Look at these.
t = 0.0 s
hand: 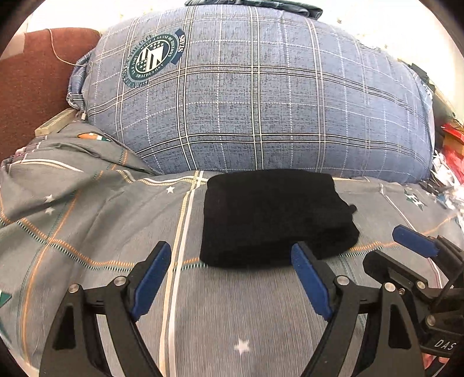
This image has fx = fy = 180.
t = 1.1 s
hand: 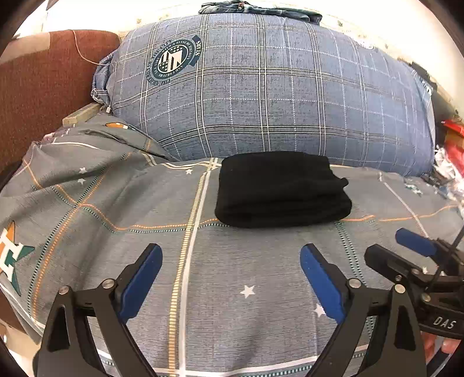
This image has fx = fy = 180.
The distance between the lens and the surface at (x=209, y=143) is 17.2 inches.
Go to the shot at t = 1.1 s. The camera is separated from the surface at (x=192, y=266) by 7.9 inches.
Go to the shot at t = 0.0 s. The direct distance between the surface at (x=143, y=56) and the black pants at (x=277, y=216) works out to 17.0 inches.
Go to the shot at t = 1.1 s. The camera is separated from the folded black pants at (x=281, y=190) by 8.7 inches.
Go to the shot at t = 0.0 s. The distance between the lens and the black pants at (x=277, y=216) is 7.4 inches.
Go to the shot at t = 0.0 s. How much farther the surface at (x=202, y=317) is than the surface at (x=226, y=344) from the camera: 0.9 inches.
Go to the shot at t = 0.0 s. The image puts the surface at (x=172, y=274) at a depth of 7.5 inches.
